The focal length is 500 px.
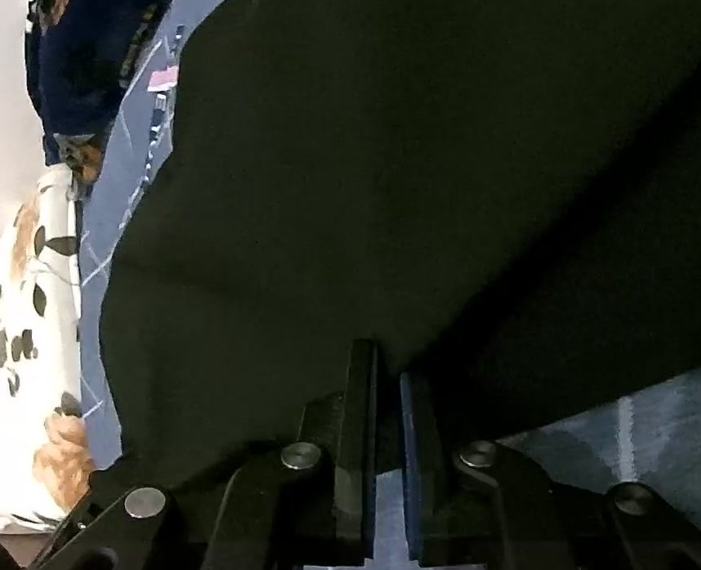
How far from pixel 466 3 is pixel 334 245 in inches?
3.14

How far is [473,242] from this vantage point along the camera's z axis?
0.108 meters

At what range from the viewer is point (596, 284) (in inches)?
3.52

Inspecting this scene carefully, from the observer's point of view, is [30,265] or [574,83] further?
[30,265]

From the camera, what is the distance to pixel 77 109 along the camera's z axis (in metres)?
0.489

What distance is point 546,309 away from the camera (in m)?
0.098

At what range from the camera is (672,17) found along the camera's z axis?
69mm

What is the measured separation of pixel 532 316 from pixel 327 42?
0.111 meters

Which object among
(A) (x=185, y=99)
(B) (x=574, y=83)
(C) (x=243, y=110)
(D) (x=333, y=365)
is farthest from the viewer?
(A) (x=185, y=99)

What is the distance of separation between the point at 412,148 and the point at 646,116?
6.1 centimetres

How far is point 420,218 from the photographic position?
0.122 meters

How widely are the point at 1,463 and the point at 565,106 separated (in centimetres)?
90.9

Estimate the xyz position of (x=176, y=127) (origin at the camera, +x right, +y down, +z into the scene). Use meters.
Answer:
(-0.099, -0.086, 0.261)

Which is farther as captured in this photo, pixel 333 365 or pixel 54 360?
pixel 54 360

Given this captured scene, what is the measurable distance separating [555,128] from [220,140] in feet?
0.543

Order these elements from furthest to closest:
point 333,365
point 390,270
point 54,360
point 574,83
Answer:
1. point 54,360
2. point 333,365
3. point 390,270
4. point 574,83

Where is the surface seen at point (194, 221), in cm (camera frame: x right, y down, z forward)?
(-7.7, -3.0, 23.5)

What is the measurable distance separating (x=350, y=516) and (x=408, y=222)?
0.247ft

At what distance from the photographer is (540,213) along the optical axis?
95 millimetres

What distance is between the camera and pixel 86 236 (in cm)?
63.6

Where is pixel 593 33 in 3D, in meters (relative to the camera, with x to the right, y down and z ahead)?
(0.049, -0.049, 0.083)

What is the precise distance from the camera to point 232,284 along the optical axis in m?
0.204

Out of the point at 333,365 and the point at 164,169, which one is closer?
the point at 333,365
